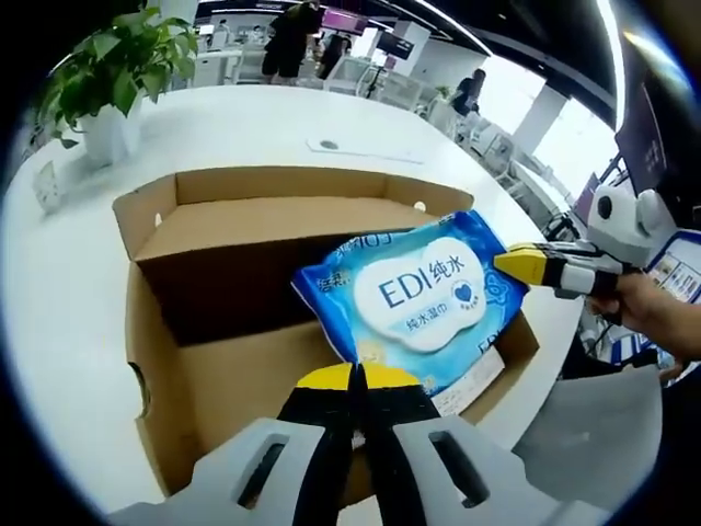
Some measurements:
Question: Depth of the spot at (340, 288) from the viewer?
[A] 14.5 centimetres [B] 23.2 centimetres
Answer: A

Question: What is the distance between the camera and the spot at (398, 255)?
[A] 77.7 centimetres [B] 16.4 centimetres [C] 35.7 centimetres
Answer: B

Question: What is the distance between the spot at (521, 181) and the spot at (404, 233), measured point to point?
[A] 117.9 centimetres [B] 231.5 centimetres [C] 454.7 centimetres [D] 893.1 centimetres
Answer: B

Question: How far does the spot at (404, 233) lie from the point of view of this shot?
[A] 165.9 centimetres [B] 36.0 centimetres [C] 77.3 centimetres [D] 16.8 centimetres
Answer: D

